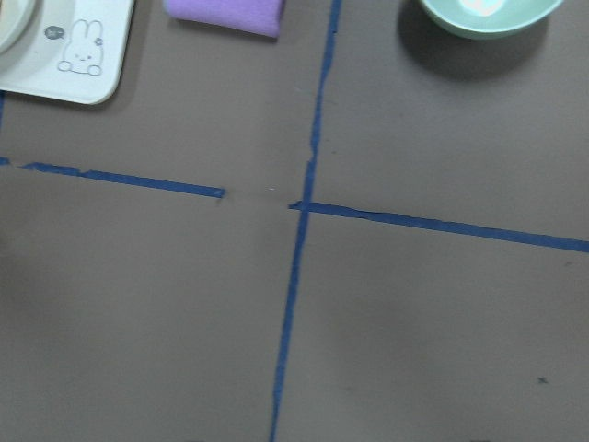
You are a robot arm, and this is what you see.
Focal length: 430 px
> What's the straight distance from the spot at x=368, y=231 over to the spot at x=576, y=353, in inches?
About 8.3 in, straight-line.
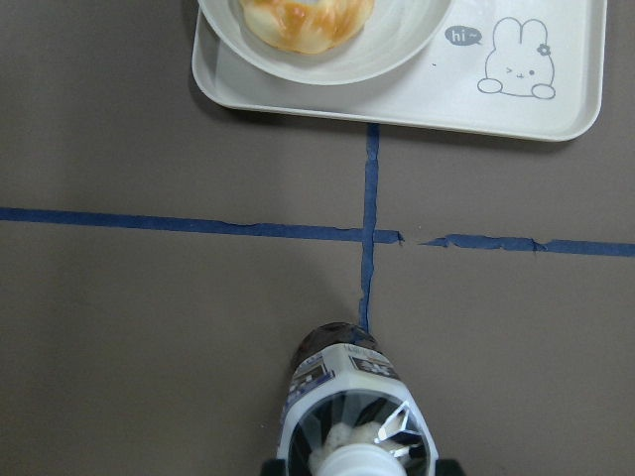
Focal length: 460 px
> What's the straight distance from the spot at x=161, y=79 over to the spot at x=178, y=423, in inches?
About 10.4 in, straight-line.
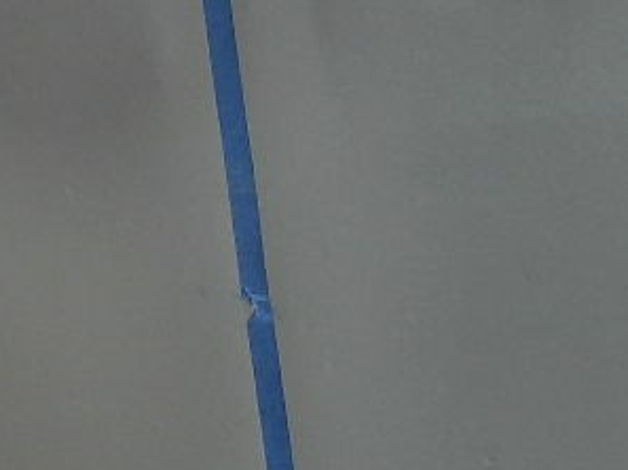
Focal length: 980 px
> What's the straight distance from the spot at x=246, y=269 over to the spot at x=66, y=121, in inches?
About 3.3 in, straight-line.
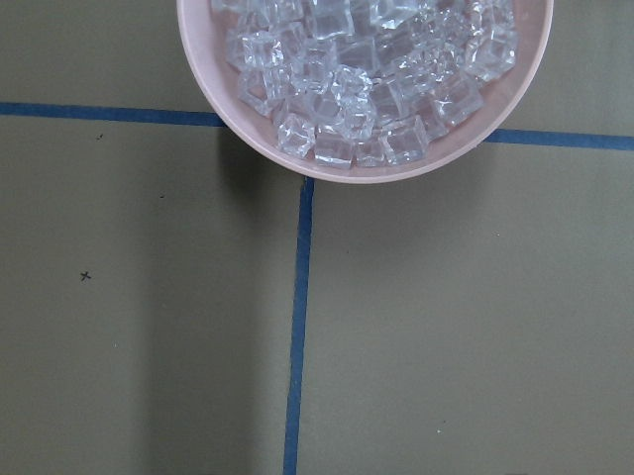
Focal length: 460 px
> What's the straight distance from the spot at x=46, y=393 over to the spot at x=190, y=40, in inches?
About 11.6 in, straight-line.
